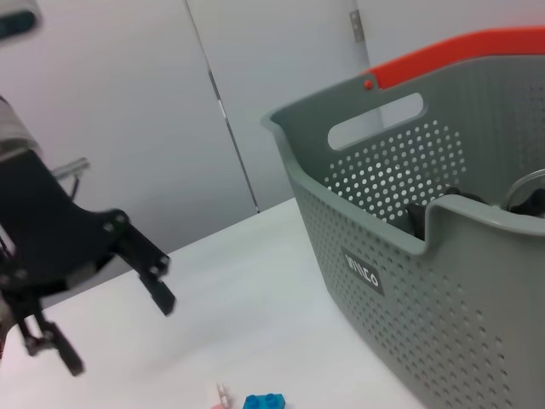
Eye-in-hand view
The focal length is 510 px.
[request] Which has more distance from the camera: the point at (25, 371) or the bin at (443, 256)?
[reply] The point at (25, 371) is deeper.
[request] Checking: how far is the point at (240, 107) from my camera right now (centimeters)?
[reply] About 79.5cm from the camera.
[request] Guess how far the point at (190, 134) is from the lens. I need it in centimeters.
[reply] The point at (190, 134) sits about 79.1cm away.
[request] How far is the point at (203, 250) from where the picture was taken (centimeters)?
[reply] About 71.8cm.
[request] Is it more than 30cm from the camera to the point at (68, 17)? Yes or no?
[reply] Yes.
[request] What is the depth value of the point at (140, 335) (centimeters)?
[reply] 57.3cm.
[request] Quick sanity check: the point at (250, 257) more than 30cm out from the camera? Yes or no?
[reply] Yes.
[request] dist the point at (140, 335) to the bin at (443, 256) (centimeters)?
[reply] I get 41.6cm.
